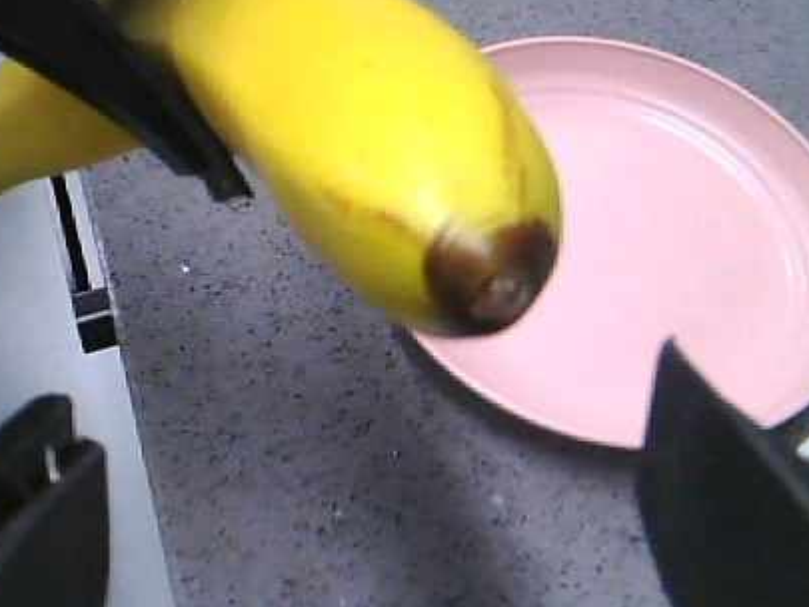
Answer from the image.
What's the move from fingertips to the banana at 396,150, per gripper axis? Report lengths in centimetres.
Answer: 0.3 centimeters right, 3.4 centimeters up, 1.4 centimeters forward
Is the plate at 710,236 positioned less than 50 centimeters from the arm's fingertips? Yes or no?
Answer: Yes
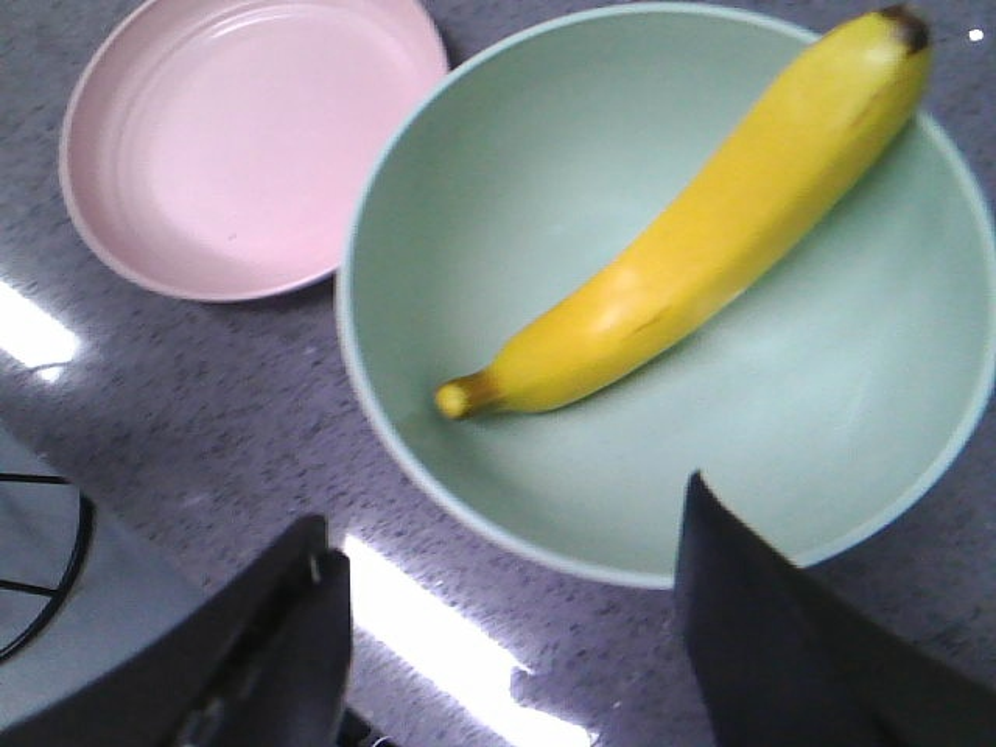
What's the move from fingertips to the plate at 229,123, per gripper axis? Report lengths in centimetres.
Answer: 14.1 centimeters left, 4.3 centimeters up, 31.5 centimeters forward
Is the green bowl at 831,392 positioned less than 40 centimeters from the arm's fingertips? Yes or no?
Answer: Yes
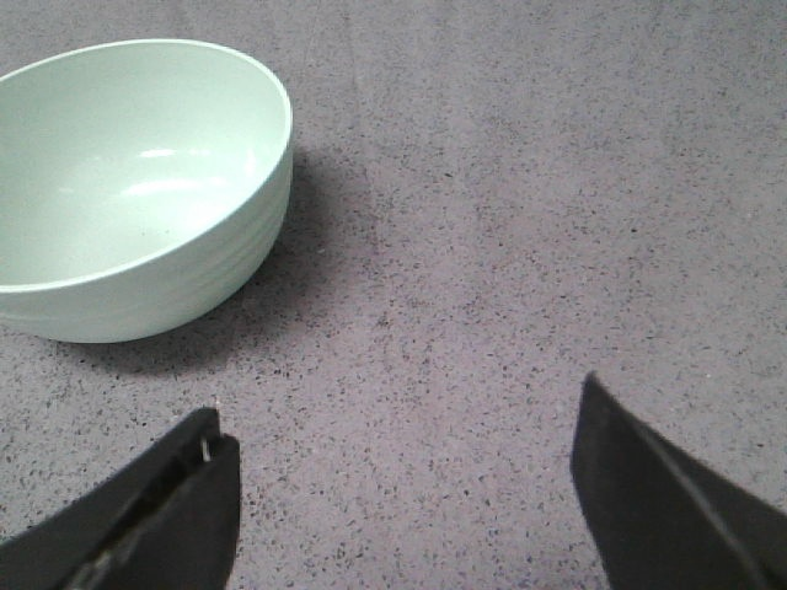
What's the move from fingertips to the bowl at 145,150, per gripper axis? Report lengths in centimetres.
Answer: 16.4 centimeters left, 1.1 centimeters up, 30.1 centimeters forward
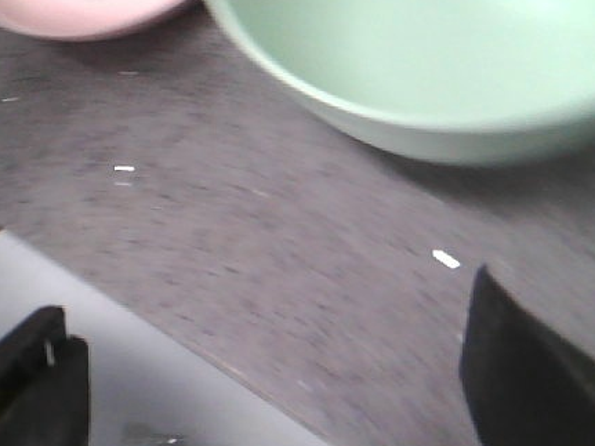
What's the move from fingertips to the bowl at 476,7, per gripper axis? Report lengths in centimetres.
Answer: 9.9 centimeters right, 2.7 centimeters up, 23.0 centimeters forward
